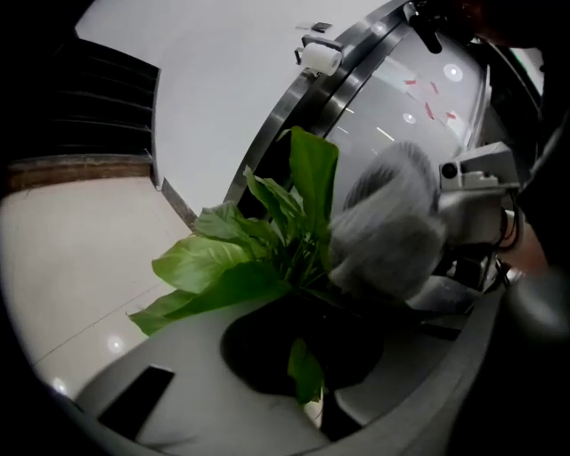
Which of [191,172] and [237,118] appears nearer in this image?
[237,118]

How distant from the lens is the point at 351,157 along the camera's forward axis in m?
0.54

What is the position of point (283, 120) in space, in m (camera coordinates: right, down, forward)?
(-0.019, -0.369, 0.396)

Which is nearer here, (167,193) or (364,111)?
(364,111)

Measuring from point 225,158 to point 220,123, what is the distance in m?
0.18

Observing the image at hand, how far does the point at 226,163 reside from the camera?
1.610 feet

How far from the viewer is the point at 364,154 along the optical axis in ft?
1.72

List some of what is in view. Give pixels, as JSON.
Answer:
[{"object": "curved metal-framed glass wall", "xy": [356, 70]}, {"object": "potted plant", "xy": [241, 258]}, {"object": "small leaf", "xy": [304, 370]}]

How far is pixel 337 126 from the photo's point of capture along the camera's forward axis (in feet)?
1.72

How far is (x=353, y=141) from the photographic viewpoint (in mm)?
523

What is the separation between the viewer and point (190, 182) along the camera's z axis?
22.29 inches

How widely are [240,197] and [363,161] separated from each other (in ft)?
1.84

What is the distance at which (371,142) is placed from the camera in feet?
1.65

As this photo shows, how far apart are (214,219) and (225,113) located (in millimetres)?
575

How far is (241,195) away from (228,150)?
0.659 feet

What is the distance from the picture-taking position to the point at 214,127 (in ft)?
1.56

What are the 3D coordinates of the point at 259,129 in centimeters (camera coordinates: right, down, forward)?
(-10.7, -35.4, 42.1)
